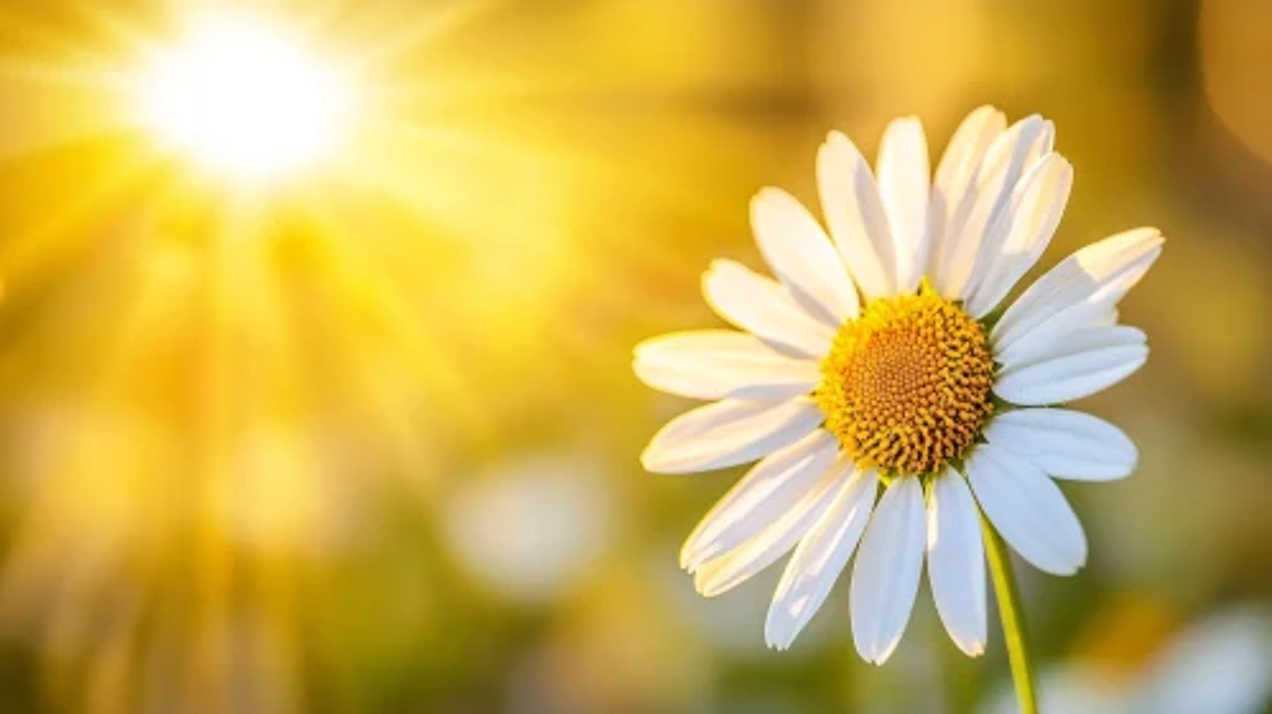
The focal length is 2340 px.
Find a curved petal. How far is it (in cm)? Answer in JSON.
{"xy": [959, 189], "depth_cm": 18.5}
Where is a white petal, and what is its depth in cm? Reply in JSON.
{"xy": [888, 569], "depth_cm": 18.8}
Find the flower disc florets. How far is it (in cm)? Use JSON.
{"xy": [908, 383], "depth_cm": 19.3}
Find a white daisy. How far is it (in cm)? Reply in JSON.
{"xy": [901, 378], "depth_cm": 19.5}
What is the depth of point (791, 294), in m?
0.198
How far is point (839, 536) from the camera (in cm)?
19.0
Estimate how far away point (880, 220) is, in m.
0.194
